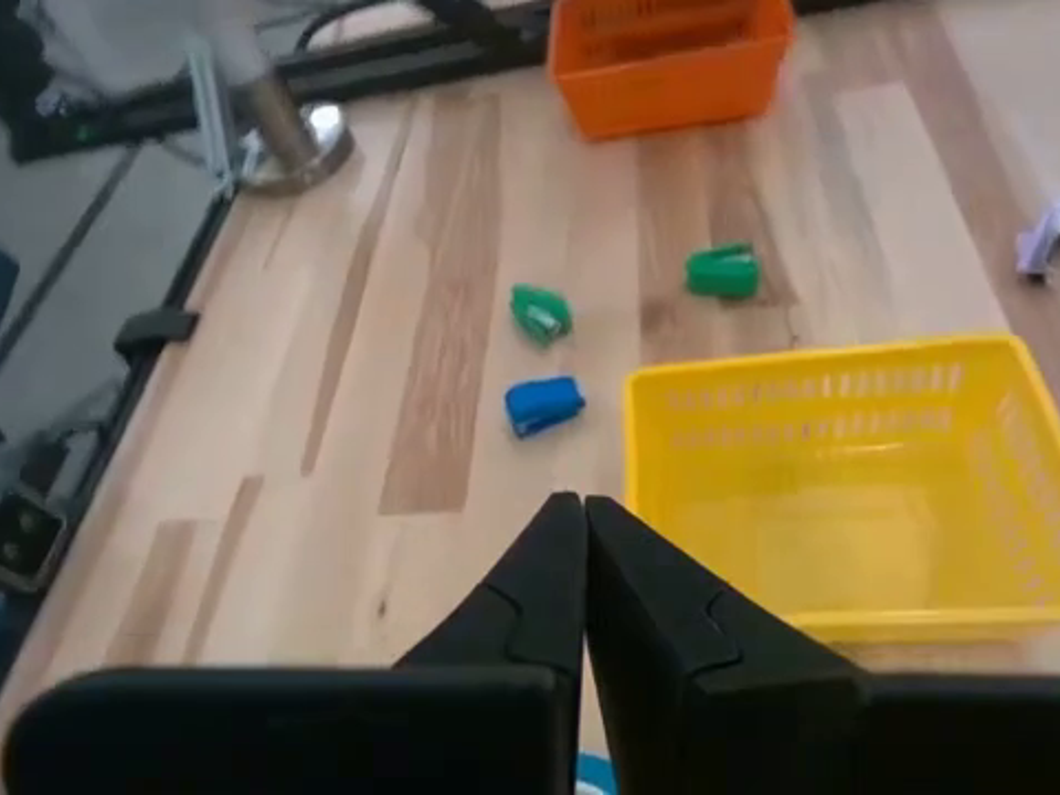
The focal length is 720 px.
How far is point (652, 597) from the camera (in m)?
0.072
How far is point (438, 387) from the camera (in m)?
0.404
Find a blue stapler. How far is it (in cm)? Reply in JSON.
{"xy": [546, 400], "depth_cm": 35.5}
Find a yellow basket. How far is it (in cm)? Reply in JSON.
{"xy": [860, 473], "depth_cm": 31.2}
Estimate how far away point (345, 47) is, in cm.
65.0
